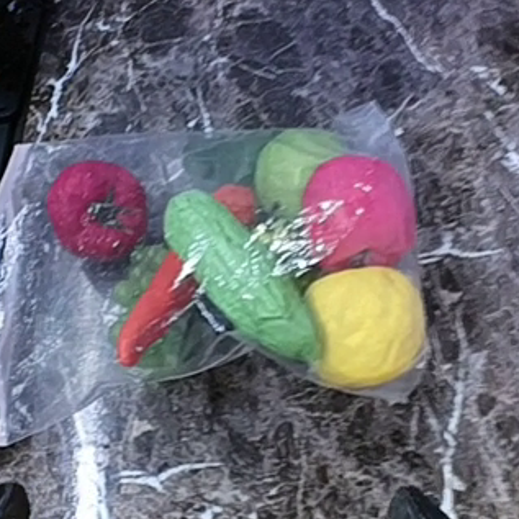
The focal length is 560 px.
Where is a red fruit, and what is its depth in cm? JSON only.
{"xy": [95, 200], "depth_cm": 40.7}
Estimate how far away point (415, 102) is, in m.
0.488
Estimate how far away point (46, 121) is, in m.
0.548
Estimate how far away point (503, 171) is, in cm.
43.7
